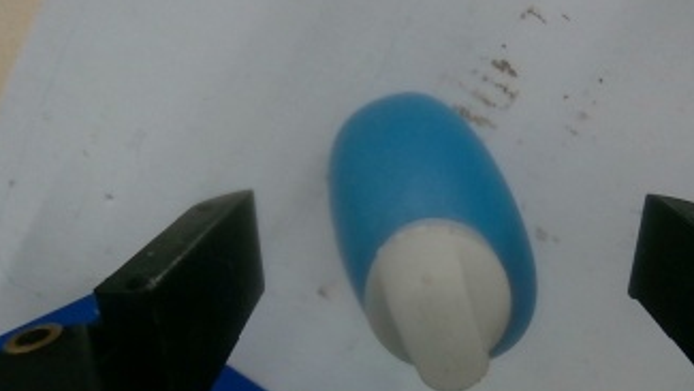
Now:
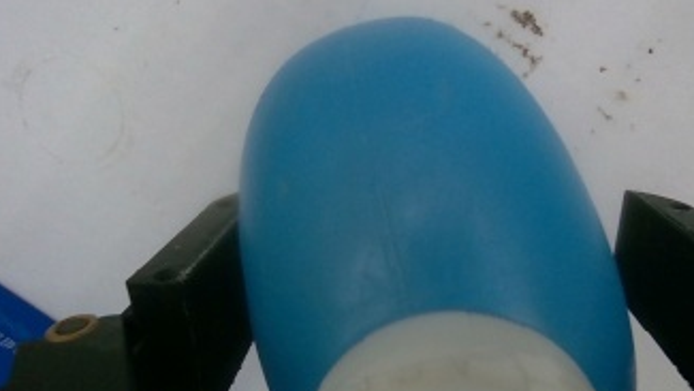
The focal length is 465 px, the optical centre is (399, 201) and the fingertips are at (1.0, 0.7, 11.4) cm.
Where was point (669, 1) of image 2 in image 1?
[610, 42]
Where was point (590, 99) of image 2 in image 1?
[559, 120]
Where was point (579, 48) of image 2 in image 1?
[546, 83]
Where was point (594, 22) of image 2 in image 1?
[555, 63]
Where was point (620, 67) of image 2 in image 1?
[579, 94]
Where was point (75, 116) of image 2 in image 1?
[176, 164]
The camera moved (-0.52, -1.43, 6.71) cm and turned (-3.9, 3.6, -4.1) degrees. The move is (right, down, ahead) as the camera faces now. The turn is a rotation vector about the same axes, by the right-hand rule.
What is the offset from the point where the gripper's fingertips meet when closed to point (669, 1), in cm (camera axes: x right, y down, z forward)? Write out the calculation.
Match in image 1: (610, 42)
Lens distortion: small
Without the rotation = (610, 42) rotated by (3.9, -3.6, 4.1) degrees = (592, 25)
Disparity in x = 592 - 669 = -77 px
Pixels from centre = 592 - 399 = 193 px
Depth = (focal length · move right - pixels from centre · move ahead) / disparity = (465 · (-0.52) - 193 · 6.71) / (-77) = (-241.8 - 1295.03) / (-77) = -1536.83 / (-77) = 20.0 cm
Right of the camera = (x - centre x) · depth / focal length = (669 - 399) · 20.0 / 465 = 11.6 cm
Down from the camera = (y - centre y) · depth / focal length = (1 - 201) · 20.0 / 465 = -8.6 cm
Offset = (right, down, depth) - fingertips = (11.6, -8.6, 20.0) - (1.0, 0.7, 11.4) = (10.6, -9.3, 8.6) cm
Would the fingertips close on that exact spot? no
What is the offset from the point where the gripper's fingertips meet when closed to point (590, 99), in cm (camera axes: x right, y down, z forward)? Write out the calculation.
Match in image 1: (559, 120)
Lens distortion: small
Without the rotation = (559, 120) rotated by (3.9, -3.6, 4.1) degrees = (535, 100)
Disparity in x = 535 - 590 = -55 px
Pixels from centre = 535 - 399 = 136 px
Depth = (focal length · move right - pixels from centre · move ahead) / disparity = (465 · (-0.52) - 136 · 6.71) / (-55) = (-241.8 - 912.56) / (-55) = -1154.36 / (-55) = 21.0 cm
Right of the camera = (x - centre x) · depth / focal length = (590 - 399) · 21.0 / 465 = 8.6 cm
Down from the camera = (y - centre y) · depth / focal length = (99 - 201) · 21.0 / 465 = -4.6 cm
Offset = (right, down, depth) - fingertips = (8.6, -4.6, 21.0) - (1.0, 0.7, 11.4) = (7.6, -5.3, 9.6) cm
Would the fingertips close on that exact spot? no
